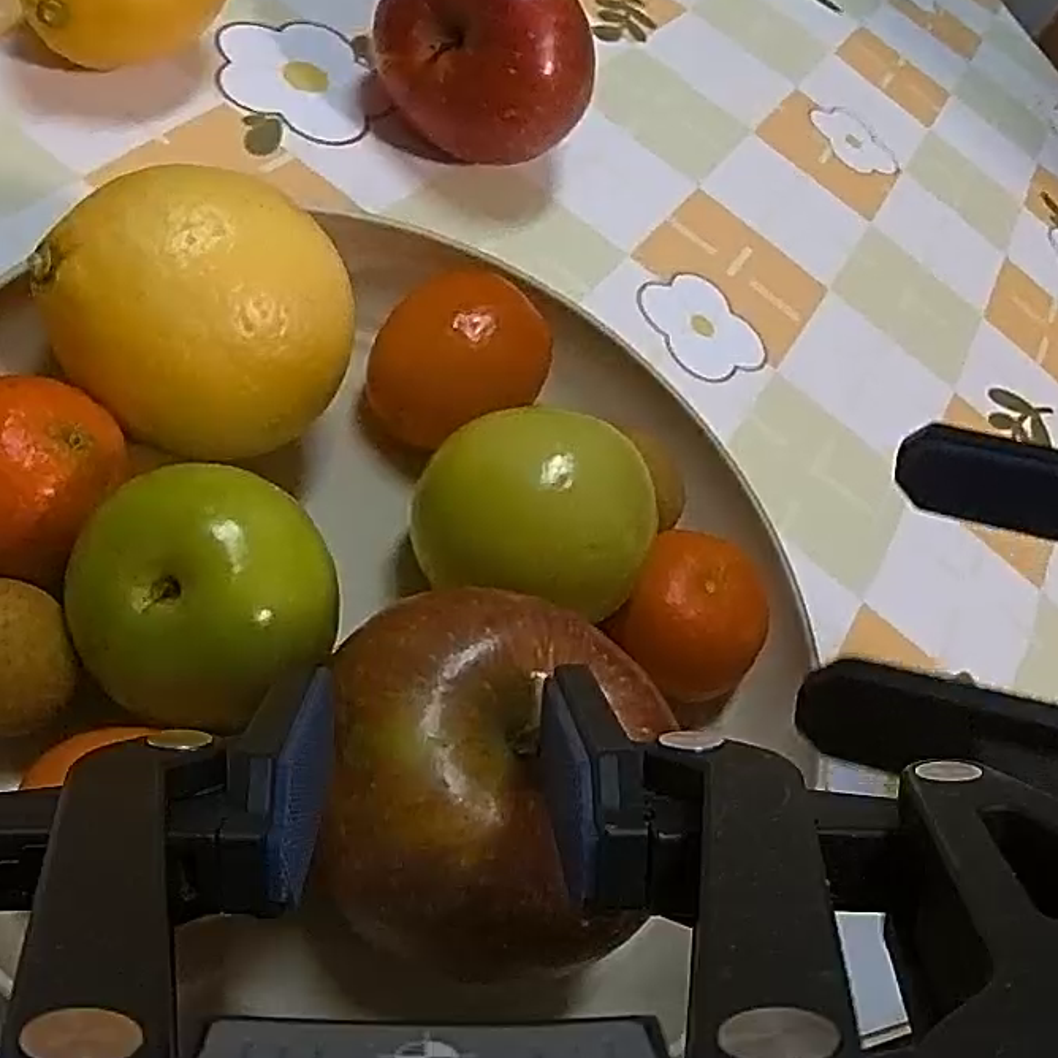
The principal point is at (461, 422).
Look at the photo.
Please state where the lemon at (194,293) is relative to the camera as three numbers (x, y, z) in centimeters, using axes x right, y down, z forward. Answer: [-4.1, -2.0, 20.3]
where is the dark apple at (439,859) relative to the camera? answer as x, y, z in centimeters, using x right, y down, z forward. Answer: [0.2, 5.9, 14.9]
